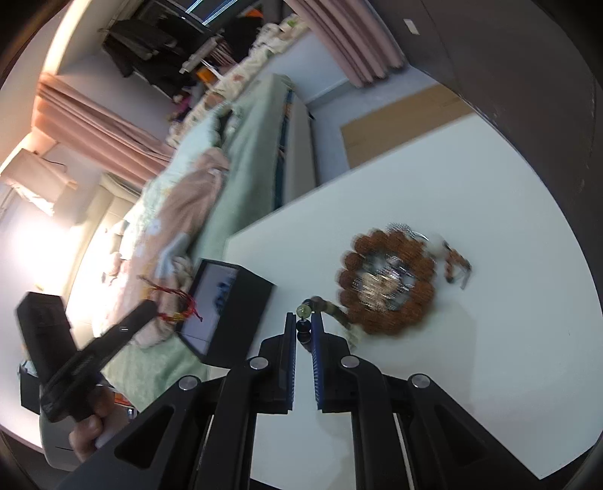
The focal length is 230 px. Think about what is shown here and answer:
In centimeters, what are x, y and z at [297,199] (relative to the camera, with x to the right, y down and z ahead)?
(-1.2, -18.5, 71.2)

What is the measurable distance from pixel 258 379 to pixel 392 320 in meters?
0.12

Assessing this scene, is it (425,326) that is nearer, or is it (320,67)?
(425,326)

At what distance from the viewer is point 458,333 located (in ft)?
0.45

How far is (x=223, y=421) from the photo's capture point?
0.161ft

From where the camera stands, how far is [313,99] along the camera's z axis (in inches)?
55.70

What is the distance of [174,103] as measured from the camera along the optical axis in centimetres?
189.7

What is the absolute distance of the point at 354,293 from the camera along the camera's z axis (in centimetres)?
20.0

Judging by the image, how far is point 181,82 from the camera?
152.5cm

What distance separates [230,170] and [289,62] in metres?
1.22

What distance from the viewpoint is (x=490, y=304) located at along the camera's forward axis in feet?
0.41

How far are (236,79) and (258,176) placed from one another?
1.29m

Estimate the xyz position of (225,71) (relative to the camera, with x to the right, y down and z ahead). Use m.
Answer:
(-0.593, -1.472, 1.304)

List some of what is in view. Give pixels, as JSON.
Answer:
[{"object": "brown bead bracelet", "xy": [388, 283]}, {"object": "dark beaded bracelet", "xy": [303, 332]}]

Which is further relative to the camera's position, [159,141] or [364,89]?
[159,141]

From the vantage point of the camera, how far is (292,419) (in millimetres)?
185

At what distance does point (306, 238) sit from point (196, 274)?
0.538 feet
